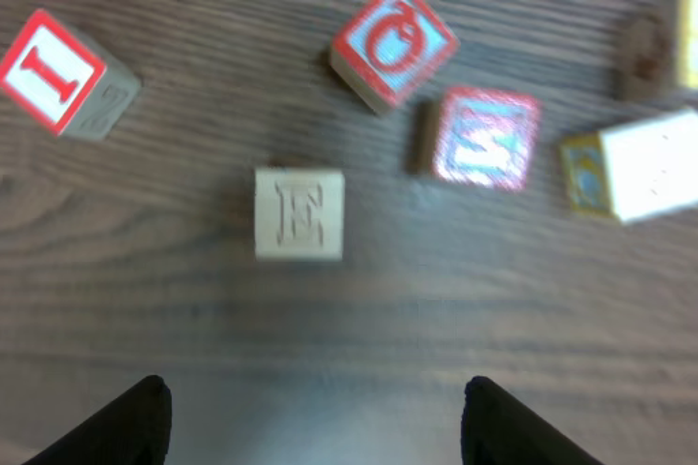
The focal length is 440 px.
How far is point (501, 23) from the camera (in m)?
0.165
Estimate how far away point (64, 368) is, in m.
0.198
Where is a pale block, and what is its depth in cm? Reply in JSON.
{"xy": [300, 195], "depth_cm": 14.9}
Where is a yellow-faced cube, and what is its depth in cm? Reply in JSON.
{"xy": [640, 164], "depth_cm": 14.3}
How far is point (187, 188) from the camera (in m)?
0.181
